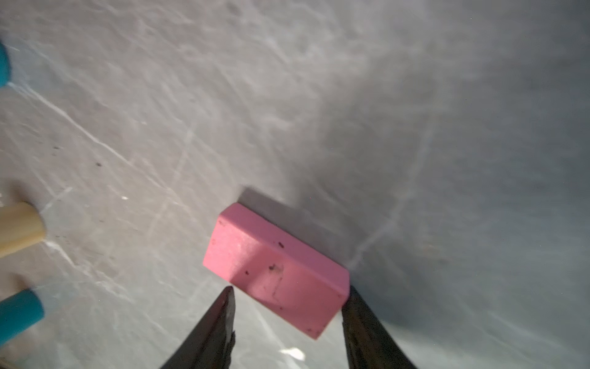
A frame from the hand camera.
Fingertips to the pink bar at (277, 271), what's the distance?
1.7 centimeters
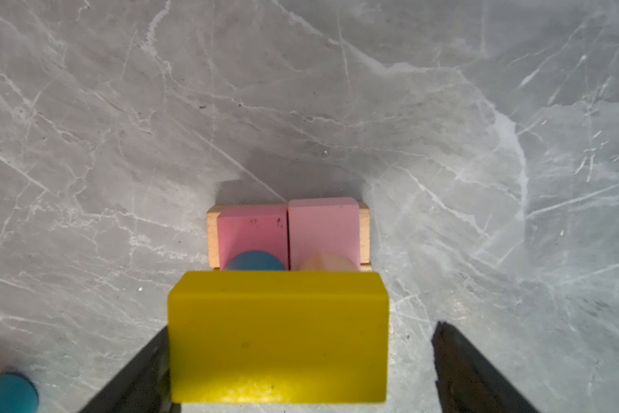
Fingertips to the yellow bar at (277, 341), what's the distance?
1.3 centimeters
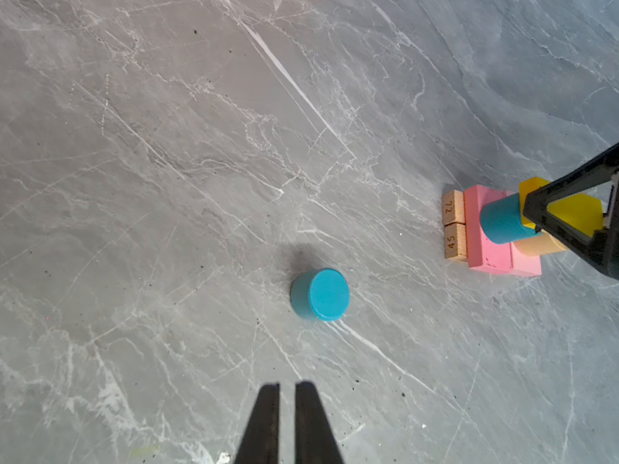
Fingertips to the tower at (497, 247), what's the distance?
25.5 centimeters
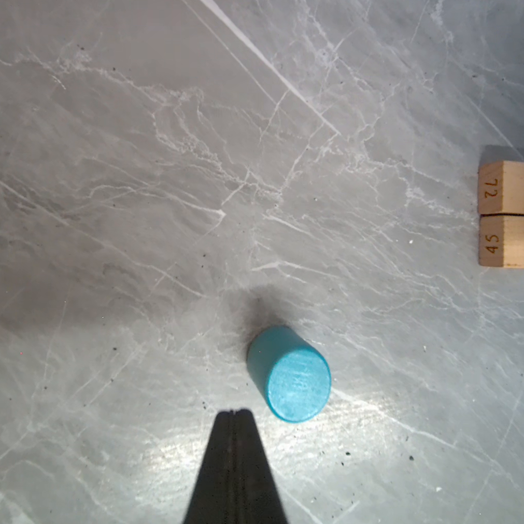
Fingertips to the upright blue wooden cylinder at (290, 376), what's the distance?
4.9 centimeters
